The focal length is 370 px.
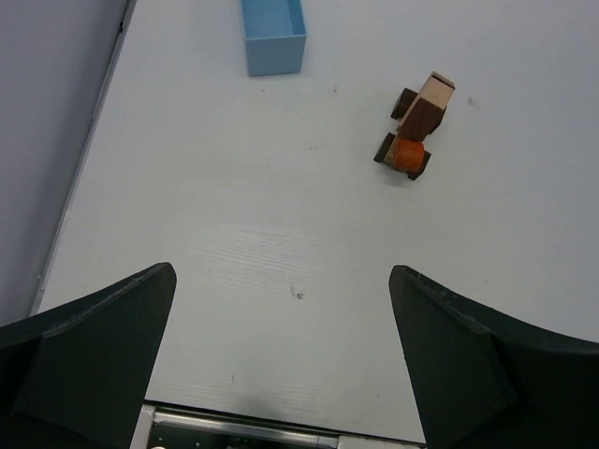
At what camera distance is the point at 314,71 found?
0.509 m

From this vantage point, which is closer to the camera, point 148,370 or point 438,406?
point 438,406

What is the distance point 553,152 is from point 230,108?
0.454 meters

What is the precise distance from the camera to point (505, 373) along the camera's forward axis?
0.069m

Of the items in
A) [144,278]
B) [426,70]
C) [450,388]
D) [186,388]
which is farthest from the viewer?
[426,70]

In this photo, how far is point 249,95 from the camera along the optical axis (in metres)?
0.493

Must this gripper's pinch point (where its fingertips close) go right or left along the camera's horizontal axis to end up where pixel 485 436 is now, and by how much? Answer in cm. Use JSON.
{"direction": "right", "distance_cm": 4.6}

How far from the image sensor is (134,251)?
436mm

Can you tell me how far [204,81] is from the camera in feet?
1.617

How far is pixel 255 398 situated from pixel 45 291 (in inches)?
10.74

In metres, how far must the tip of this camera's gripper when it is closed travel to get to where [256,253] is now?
0.300

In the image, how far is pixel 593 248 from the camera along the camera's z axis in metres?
0.481

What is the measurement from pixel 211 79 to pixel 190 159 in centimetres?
11.9

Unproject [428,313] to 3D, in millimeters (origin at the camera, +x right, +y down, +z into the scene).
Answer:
(39, 25, 108)

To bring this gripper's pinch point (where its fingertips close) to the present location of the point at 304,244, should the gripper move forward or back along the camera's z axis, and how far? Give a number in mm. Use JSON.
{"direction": "forward", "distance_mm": 304}

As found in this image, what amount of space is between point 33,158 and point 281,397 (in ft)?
1.282

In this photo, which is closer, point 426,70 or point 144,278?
point 144,278

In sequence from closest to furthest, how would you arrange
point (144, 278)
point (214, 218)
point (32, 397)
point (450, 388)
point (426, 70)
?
point (32, 397), point (450, 388), point (144, 278), point (214, 218), point (426, 70)

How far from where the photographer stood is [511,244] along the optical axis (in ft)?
1.552

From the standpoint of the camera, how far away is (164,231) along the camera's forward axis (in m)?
0.444

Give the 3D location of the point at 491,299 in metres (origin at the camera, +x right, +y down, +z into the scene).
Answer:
(0.245, 0.087, 0.454)

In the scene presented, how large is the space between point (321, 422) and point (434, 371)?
0.353 meters

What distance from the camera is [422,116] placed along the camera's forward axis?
1.346 ft

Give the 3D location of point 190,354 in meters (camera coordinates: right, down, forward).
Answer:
(-0.120, 0.141, 0.415)

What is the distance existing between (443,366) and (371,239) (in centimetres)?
36.9

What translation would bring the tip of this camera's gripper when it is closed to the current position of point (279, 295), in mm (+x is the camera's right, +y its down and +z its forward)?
(-14, 60, 288)

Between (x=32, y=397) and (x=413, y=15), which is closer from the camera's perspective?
(x=32, y=397)
